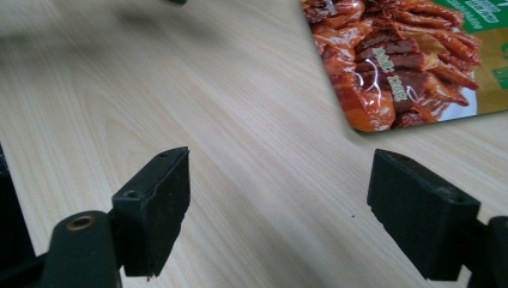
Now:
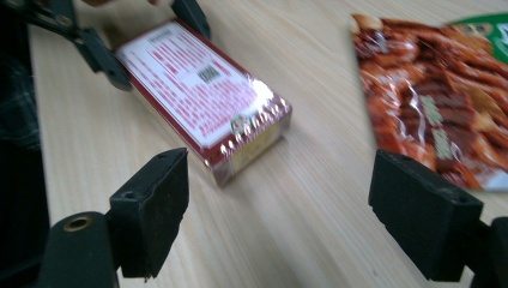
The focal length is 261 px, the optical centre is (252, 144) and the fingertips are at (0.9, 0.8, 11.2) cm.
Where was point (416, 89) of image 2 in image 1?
[367, 43]
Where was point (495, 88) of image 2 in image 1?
[438, 29]
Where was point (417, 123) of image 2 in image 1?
[373, 73]
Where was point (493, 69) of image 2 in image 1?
[433, 12]
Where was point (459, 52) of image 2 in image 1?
[402, 2]
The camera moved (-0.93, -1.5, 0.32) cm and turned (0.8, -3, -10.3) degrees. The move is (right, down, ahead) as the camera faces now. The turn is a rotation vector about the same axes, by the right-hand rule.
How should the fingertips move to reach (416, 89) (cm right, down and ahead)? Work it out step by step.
In image 1: (367, 43)
Lens distortion: small
Without the rotation = (367, 43) rotated by (-0.8, 3, 10.3) degrees = (399, 68)
Shift in y = 68 − 89 = -21 px
Pixels from centre = 68 − 144 = -76 px
Depth = (focal length × move down − pixels from centre × move ahead) / shift = (261 × (-1.5) − (-76) × 0.32) / (-21) = (-391.5 − (-24.32)) / (-21) = -367.18 / (-21) = 17.5 cm
Right of the camera ≈ 11.1 cm
Down from the camera ≈ -3.8 cm
Offset = (right, down, depth) − fingertips = (11.1, -3.8, 17.5) − (0.9, 0.8, 11.2) = (10.2, -4.6, 6.3) cm
Between the fingers? no
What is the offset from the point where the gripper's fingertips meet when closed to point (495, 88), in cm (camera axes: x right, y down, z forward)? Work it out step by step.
In image 1: (438, 29)
Lens distortion: small
Without the rotation = (438, 29) rotated by (-0.8, 3, 10.3) degrees = (477, 66)
Shift in y = 66 − 88 = -22 px
Pixels from centre = 66 − 144 = -78 px
Depth = (focal length × move down − pixels from centre × move ahead) / shift = (261 × (-1.5) − (-78) × 0.32) / (-22) = (-391.5 − (-24.96)) / (-22) = -366.54 / (-22) = 16.7 cm
Right of the camera ≈ 15.7 cm
Down from the camera ≈ -3.7 cm
Offset = (right, down, depth) − fingertips = (15.7, -3.7, 16.7) − (0.9, 0.8, 11.2) = (14.8, -4.5, 5.5) cm
Between the fingers? no
